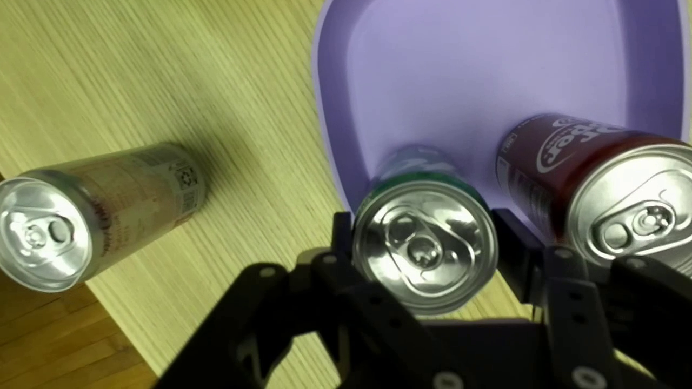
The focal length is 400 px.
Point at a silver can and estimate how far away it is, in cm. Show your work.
Position in the image: (121, 208)
Endpoints: (88, 158), (111, 266)
Apparent span = sqrt((111 - 88)^2 + (266 - 158)^2) = 110 px
Actual span ≈ 5.3 cm
Depth = focal length * actual span / apparent span = 400 * 5.3 / 110 = 19.3 cm
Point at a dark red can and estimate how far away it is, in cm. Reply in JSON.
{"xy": [600, 189], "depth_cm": 13.8}
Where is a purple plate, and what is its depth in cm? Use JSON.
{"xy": [476, 70], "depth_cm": 23.1}
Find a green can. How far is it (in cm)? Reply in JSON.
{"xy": [425, 248], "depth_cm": 15.4}
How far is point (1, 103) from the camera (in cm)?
28.1
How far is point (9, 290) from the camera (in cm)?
121.5
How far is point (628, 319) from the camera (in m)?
0.115
